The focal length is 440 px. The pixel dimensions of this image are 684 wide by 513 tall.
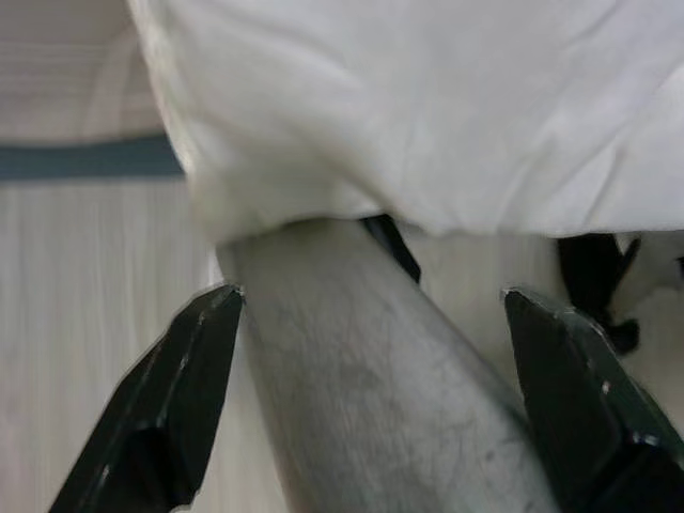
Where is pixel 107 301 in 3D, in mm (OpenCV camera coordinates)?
(-274, 53, 499)

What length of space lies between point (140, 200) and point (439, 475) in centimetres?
50.6

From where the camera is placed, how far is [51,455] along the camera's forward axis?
1.580 feet

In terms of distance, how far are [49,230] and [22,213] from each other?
3.7 cm

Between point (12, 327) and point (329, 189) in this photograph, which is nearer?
point (329, 189)

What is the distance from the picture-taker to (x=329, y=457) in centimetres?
11.1

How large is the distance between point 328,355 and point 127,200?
469 millimetres

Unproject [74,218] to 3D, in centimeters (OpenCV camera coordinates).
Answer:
(-31.7, -4.4, 50.6)

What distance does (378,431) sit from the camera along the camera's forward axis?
11.0 cm

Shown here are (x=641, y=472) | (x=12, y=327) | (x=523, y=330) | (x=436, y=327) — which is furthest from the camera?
(x=12, y=327)

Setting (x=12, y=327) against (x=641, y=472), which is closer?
(x=641, y=472)

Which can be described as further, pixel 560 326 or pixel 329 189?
pixel 329 189

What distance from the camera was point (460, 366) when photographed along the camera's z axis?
12.4cm

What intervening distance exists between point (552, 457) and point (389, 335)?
0.058m

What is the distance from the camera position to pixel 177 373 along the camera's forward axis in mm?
71

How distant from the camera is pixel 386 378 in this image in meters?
0.120

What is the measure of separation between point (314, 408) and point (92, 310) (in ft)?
1.544

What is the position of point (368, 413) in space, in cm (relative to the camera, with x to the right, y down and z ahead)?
(0.6, 4.2, 11.4)

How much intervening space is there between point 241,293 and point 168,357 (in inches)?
1.33

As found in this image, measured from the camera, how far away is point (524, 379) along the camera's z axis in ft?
0.315

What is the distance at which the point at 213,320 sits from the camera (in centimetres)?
8.5

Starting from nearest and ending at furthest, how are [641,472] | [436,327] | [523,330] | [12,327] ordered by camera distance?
[641,472] → [523,330] → [436,327] → [12,327]

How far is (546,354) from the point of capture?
88mm
